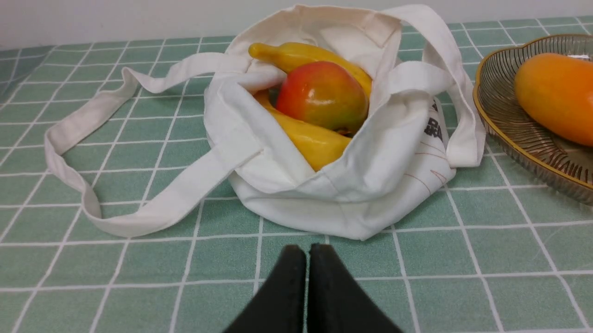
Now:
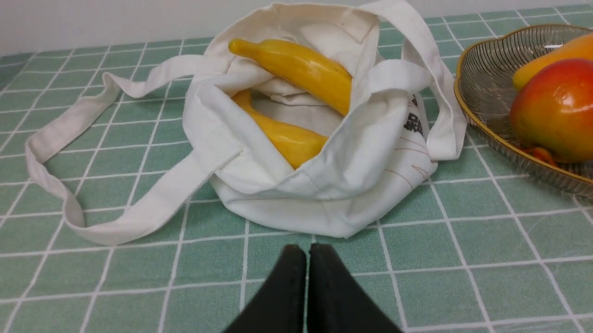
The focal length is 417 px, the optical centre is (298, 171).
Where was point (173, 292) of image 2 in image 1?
[186, 287]
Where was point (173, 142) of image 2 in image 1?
[189, 138]
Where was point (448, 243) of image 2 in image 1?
[464, 251]
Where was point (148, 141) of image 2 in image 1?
[165, 137]
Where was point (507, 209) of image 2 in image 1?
[524, 218]
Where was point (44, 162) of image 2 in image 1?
[62, 153]
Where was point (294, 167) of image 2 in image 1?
[315, 169]
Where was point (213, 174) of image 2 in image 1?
[233, 171]
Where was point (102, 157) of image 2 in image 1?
[119, 151]
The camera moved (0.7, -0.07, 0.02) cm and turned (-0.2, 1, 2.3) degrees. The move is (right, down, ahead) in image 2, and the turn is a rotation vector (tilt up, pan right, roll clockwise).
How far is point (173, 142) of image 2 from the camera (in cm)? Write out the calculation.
In image 1: (189, 138)
Lens distortion: small
With the camera's turn undone = (189, 138) rotated by (0.2, -1, -2.3) degrees = (180, 141)
Parallax in x = 180 - 173 = 7 px, too small to triangulate
Depth ≈ 38.7 cm
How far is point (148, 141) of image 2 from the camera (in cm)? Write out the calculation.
In image 1: (165, 137)
Lens distortion: small
With the camera's turn undone = (165, 137) rotated by (0.2, -1, -2.3) degrees = (156, 141)
Parallax in x = 156 - 148 = 8 px, too small to triangulate
Depth ≈ 39.0 cm
